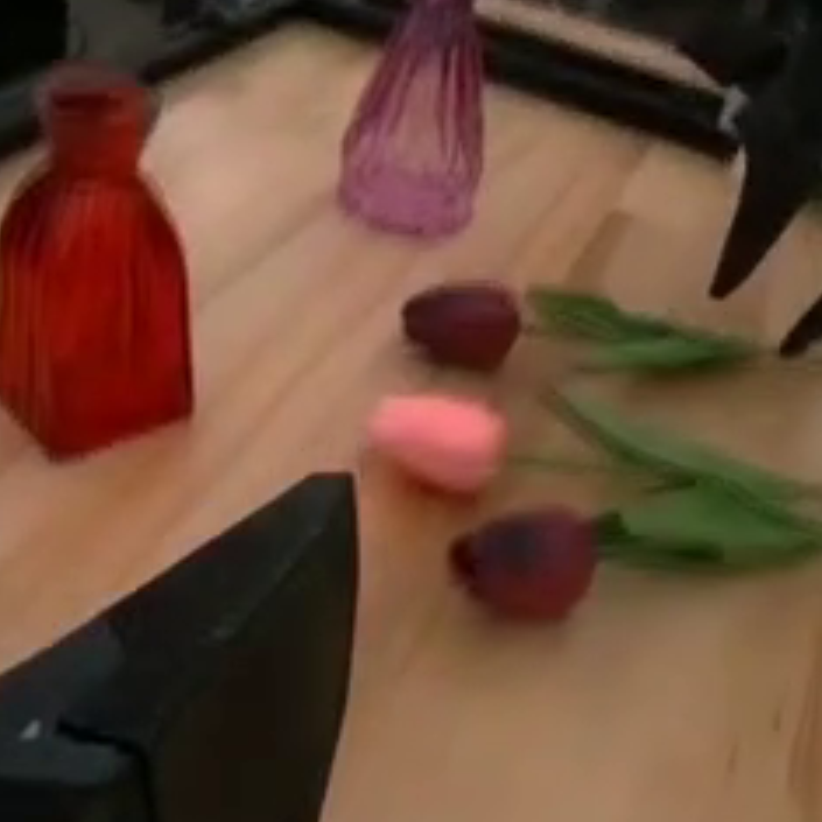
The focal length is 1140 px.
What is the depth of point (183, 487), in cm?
36.5
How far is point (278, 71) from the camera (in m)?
0.666
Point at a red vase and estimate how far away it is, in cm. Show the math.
Pixel: (92, 274)
Endpoints: (89, 68), (89, 449)
Size in pixels = 449 - 68 = 381 px
True size ≈ 11.9 cm
Depth = focal length · true size / size in pixels = 1140 · 11.9 / 381 = 35.6 cm
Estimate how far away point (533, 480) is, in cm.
40.5
